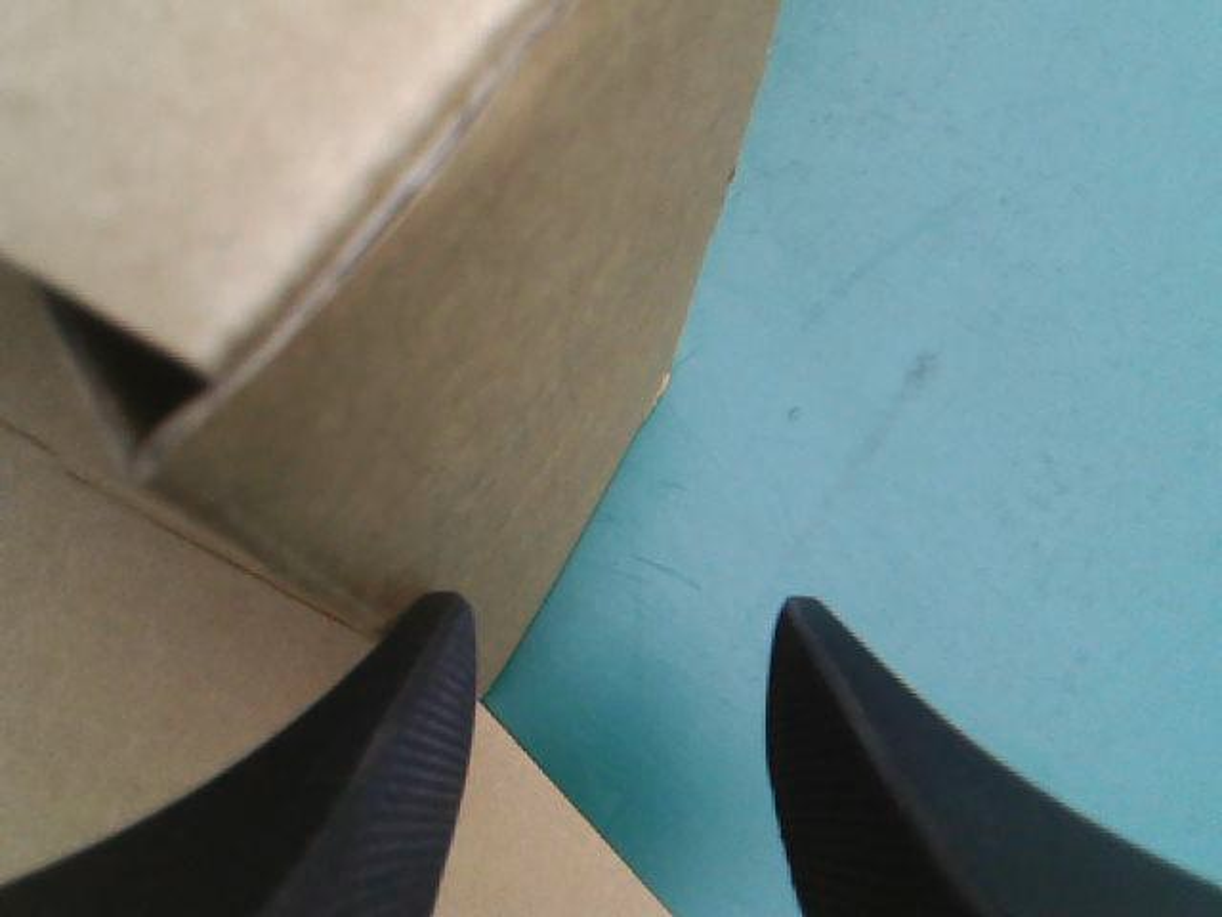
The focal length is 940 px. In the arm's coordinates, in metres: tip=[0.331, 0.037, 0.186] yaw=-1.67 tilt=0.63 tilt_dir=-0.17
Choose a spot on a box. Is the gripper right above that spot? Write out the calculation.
Box: pixel (363, 256)
Where the gripper would land: (586, 667)
Offset right in the picture ≈ -0.024 m
Offset up in the picture ≈ 0.027 m
Picture right, in the arm's axes = (cos(yaw), sin(yaw)) = (cos(-1.67), sin(-1.67)) = (-0.099, -0.995)
Picture up, in the arm's axes = (-sin(yaw), cos(yaw)) = (0.995, -0.099)
Move = offset right * picture right + offset up * picture up = -0.024 * (-0.099, -0.995) + 0.027 * (0.995, -0.099) = (0.029, 0.021) m
Goal = tip + move = (0.331, 0.037) + (0.029, 0.021) = (0.360, 0.058) m
Distance to move = sqrt(0.029^2 + 0.021^2) = 0.036 m
Lined up (within 0.02 m)? 0.036 >= 0.02, so no
